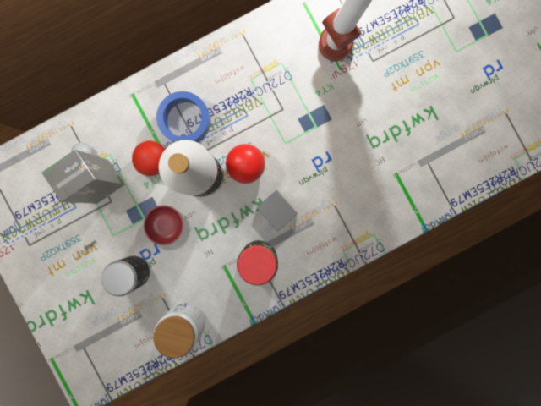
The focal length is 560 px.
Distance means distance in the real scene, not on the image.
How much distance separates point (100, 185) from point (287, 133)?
1.266ft

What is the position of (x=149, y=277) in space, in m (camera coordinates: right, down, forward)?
(-0.247, 0.150, 1.146)

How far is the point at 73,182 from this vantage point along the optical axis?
0.955 metres

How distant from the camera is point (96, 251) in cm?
115.3

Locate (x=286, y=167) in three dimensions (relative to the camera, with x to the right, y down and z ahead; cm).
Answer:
(3.2, -7.2, 115.5)

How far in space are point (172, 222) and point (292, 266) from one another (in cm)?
25.9

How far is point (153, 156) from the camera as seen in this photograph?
1.091 m

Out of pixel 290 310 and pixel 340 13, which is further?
pixel 290 310

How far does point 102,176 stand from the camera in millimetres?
1018

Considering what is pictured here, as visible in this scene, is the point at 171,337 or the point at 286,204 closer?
the point at 171,337

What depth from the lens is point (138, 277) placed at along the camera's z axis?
104.4cm

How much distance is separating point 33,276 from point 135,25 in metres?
0.682

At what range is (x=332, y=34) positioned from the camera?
3.404 ft

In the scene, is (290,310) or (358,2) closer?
(358,2)

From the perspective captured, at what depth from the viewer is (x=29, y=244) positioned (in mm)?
1153

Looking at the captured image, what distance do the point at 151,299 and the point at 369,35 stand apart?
70.2cm

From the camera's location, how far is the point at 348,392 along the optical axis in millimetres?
1264

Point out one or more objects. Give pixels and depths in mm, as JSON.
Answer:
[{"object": "can", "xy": [125, 276], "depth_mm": 1030}]
